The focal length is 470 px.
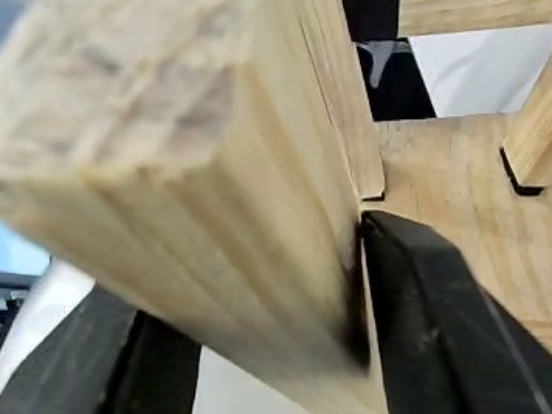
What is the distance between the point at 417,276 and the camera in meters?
0.067

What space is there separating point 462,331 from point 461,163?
0.844ft

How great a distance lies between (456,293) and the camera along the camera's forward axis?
0.064 metres

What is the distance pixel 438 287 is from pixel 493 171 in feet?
0.832

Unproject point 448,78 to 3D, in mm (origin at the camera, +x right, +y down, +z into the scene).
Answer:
(172, -128, 459)

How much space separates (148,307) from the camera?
0.205 feet

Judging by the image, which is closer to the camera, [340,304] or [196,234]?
[196,234]

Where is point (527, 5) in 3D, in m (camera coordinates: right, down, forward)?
(0.103, -0.083, 0.188)

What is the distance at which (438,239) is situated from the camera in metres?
0.076

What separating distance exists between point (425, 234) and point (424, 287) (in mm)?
16

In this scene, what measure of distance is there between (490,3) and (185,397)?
0.622 feet

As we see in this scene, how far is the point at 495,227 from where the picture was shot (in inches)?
10.59

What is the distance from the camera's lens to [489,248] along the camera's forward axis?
0.860ft

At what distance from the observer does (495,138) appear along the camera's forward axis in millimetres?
300

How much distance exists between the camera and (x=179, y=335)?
2.78 inches

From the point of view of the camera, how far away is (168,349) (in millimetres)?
68

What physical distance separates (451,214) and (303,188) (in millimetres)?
240

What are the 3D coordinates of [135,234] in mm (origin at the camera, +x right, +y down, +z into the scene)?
(-16, 3, 53)

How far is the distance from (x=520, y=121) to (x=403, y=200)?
3.11 inches
